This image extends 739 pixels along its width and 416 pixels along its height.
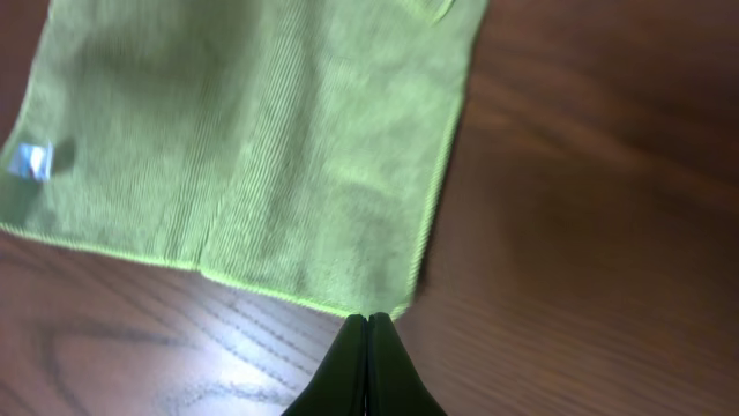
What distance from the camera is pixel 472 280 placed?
8.04 inches

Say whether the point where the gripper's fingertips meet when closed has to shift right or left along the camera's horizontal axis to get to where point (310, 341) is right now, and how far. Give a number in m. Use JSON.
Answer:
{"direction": "left", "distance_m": 0.032}

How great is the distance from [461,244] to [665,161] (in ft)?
0.385

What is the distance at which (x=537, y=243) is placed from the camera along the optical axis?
0.202 metres

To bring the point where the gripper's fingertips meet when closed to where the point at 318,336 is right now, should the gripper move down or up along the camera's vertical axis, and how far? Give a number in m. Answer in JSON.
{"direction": "down", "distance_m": 0.039}

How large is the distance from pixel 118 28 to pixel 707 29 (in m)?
0.360

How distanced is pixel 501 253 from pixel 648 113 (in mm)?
111

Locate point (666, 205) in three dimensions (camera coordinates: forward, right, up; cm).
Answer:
(19.6, 15.9, 0.1)

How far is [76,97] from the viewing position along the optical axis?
250 mm

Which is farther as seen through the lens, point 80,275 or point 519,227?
point 80,275

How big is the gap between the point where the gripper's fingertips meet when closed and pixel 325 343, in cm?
12.6

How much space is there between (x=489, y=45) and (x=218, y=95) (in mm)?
167

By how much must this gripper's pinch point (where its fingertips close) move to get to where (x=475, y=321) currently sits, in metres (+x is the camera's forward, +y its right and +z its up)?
(0.107, 0.059, -0.027)

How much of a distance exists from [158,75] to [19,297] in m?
0.169

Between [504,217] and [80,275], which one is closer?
[504,217]

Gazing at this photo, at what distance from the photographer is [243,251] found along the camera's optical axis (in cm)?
19.2

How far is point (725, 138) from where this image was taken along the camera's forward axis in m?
0.196

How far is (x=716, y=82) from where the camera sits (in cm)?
20.0

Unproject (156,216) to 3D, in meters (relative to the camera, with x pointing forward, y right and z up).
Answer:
(0.228, -0.128, -0.006)

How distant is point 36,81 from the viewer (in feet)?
0.839

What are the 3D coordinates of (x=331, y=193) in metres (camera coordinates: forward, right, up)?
(0.210, -0.019, 0.007)

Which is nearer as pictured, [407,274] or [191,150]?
[407,274]

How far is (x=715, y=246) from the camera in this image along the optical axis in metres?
0.191

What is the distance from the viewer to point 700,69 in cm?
20.2

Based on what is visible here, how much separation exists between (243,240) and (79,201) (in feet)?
0.435
